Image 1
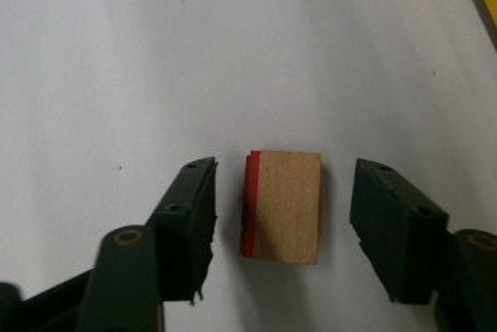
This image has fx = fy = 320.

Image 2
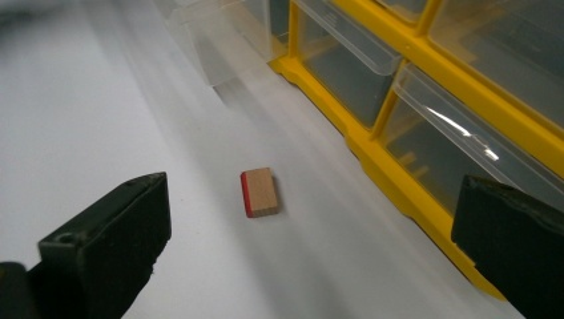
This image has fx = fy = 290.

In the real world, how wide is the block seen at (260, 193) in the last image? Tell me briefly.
Probably around 26 mm.

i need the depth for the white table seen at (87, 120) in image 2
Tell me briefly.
Depth: 281 mm.

